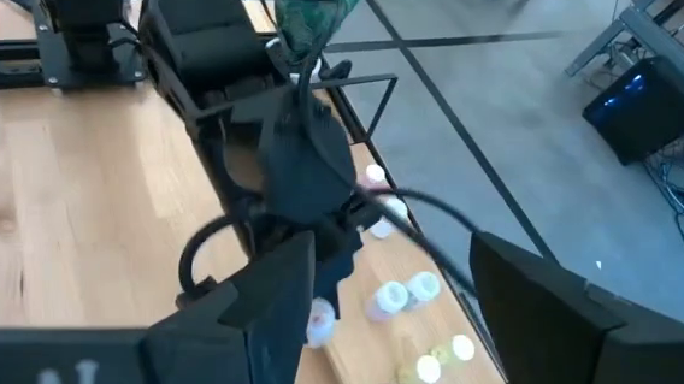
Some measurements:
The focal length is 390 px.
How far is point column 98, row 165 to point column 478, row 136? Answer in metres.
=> 2.076 metres
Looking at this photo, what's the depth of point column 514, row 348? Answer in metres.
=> 0.082 metres
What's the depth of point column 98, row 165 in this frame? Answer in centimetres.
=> 52.9 centimetres
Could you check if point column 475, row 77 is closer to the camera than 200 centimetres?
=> no
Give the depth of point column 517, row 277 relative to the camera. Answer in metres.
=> 0.080 metres
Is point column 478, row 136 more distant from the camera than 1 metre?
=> yes
